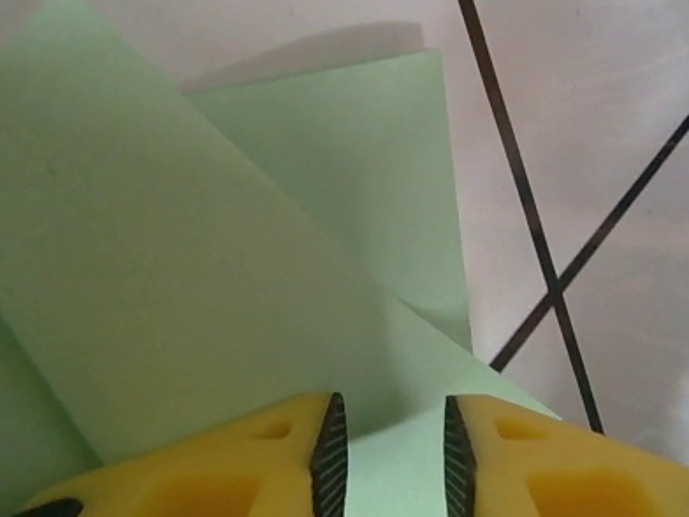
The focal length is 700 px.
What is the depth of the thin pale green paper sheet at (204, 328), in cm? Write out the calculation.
True span ≈ 3.7 cm
Edges: (98, 450), (304, 215)
Apparent span = sqrt((304 - 98)^2 + (450 - 215)^2) = 313 px
Distance = focal length * true span / apparent span = 700 * 3.7 / 313 = 8.3 cm
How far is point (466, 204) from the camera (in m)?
0.120
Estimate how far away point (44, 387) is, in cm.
7.3
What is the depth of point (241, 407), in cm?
8.9
